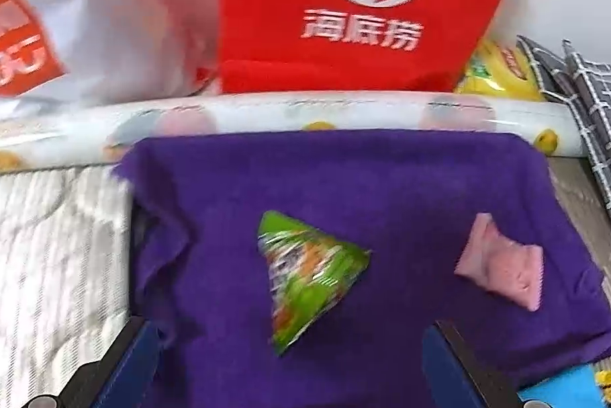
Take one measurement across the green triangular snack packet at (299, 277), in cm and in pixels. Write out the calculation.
Actual size ≈ 7.0 cm
Opposite edges: (272, 342), (320, 230)
Apparent size = √((320 - 272)² + (342 - 230)²) = 122 px
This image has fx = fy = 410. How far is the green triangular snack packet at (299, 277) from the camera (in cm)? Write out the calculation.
Distance = focal length × actual size / apparent size = 410 × 7.0 / 122 = 23.5 cm
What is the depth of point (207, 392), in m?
0.215
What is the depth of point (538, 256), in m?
0.278
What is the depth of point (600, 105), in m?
0.327
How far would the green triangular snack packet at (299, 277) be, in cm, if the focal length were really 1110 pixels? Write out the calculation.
Distance = focal length × actual size / apparent size = 1110 × 7.0 / 122 = 63.7 cm
